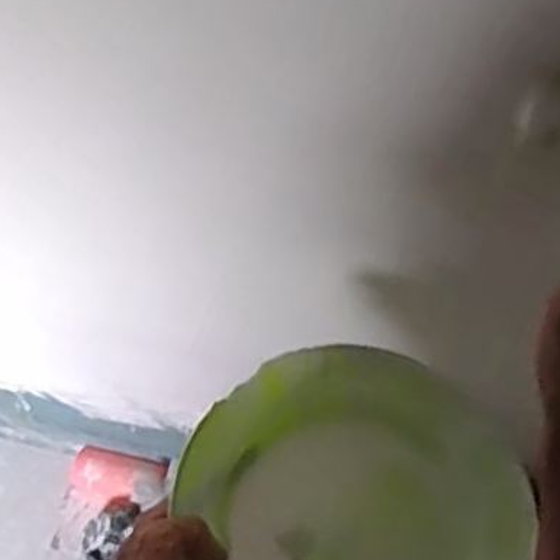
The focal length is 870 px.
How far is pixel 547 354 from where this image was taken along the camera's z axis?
0.332 m

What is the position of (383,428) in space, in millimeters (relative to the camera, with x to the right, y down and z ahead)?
(70, 102, 606)

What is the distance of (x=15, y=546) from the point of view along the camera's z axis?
1395mm

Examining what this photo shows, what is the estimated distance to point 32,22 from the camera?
3.550 feet

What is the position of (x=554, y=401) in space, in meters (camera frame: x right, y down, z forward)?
(0.103, 0.045, 0.336)

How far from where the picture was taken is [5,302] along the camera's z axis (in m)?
1.209

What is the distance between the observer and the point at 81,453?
140.0 cm

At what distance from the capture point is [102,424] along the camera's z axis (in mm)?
1254

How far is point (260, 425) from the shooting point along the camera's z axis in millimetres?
574

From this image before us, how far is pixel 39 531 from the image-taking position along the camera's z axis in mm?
1392

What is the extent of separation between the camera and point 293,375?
0.581m

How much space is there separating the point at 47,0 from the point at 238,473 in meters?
0.749

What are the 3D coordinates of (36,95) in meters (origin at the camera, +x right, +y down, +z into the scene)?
(-0.324, -0.246, 1.129)
